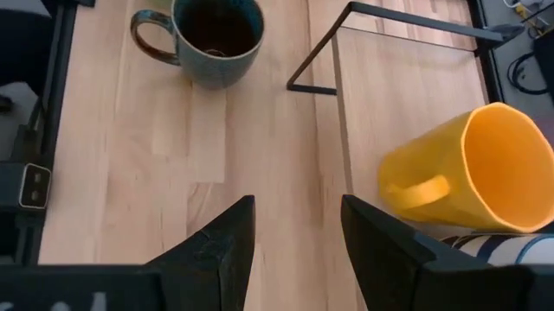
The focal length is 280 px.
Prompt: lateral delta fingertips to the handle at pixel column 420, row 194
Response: right 0.08 m

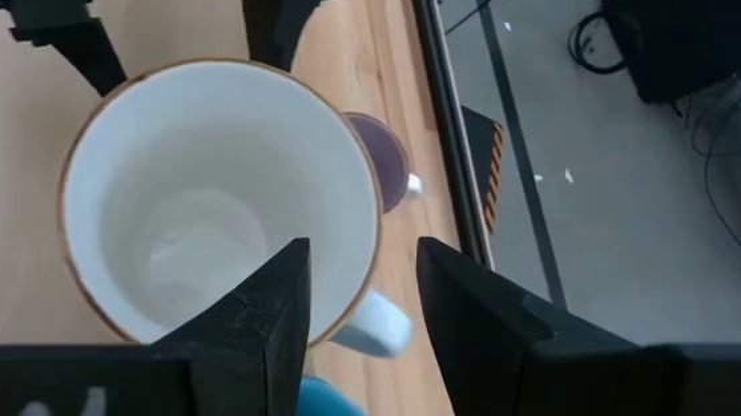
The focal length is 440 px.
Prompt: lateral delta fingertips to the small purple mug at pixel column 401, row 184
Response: right 0.05 m

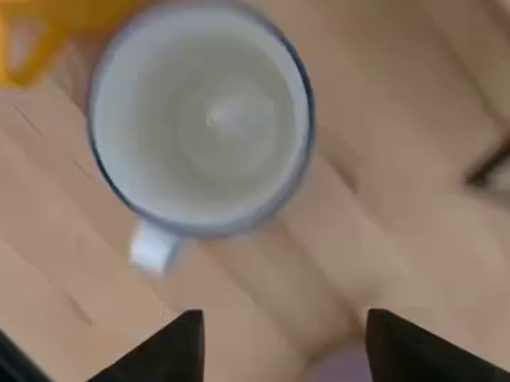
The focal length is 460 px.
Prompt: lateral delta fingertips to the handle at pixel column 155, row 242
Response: left 0.05 m

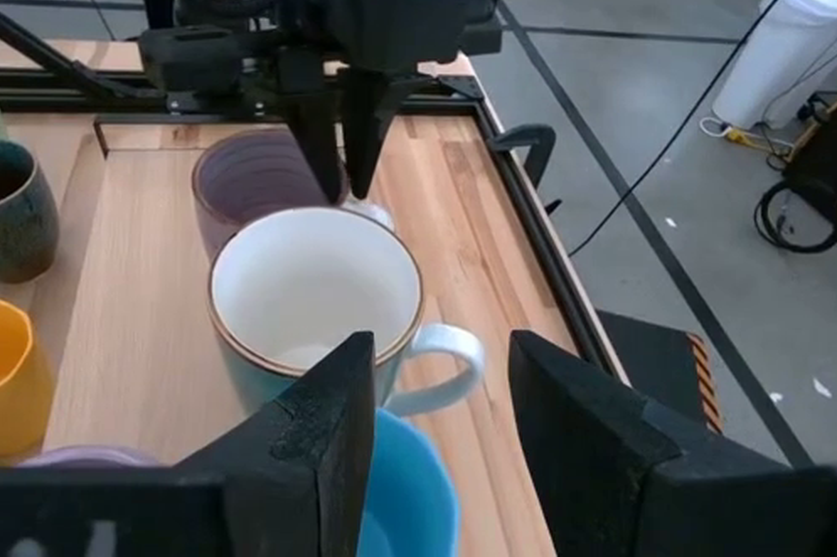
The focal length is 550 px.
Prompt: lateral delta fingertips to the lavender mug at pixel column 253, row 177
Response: left 0.10 m

